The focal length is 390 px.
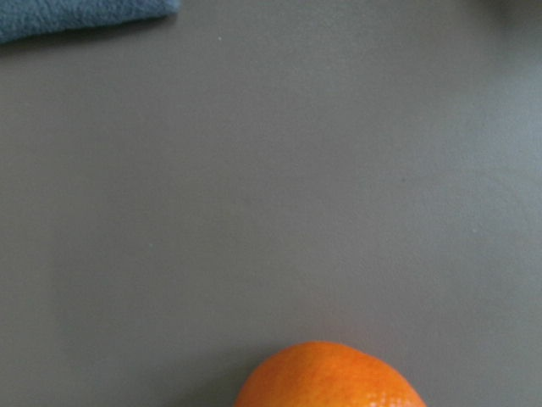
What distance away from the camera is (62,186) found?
0.533 ft

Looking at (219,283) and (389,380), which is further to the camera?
(219,283)

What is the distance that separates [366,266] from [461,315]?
0.044 metres

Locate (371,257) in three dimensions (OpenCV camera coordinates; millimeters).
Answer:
(41, 23, 163)

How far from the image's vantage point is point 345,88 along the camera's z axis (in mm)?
166

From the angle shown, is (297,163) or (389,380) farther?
(297,163)

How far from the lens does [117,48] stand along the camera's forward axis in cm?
16.5

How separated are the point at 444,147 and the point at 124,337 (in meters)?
0.154

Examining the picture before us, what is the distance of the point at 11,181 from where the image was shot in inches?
6.39

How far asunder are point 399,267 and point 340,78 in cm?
8.3

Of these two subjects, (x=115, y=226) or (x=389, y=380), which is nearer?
(x=389, y=380)

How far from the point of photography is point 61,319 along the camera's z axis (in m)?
0.160

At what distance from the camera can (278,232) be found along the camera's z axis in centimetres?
16.3

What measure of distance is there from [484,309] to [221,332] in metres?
0.110

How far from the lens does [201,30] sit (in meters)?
0.166

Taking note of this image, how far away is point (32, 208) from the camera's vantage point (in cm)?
16.2

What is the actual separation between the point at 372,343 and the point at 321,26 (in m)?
0.135

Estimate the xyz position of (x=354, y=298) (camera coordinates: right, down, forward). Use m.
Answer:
(0.034, 0.040, 0.162)

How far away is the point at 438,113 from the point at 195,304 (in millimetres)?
130

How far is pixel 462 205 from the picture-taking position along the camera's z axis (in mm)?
164

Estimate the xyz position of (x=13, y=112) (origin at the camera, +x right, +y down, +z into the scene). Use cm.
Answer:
(-10.8, -3.8, 16.4)
